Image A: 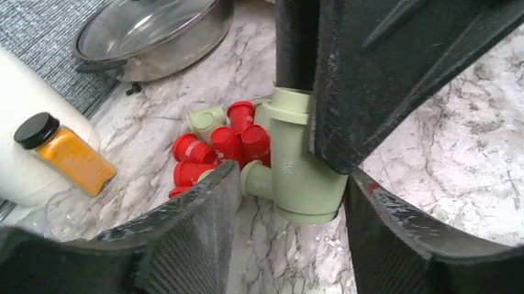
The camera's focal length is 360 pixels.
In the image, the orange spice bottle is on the left.
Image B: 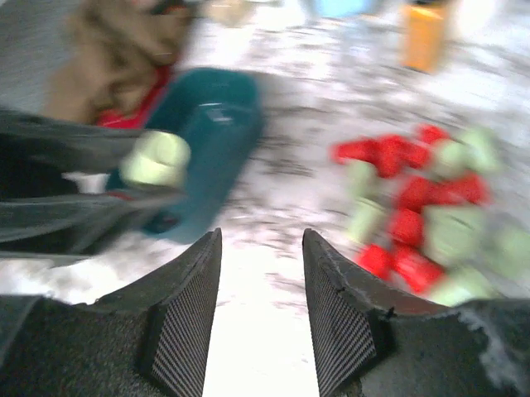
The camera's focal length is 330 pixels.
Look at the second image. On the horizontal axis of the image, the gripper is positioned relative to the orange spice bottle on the left.
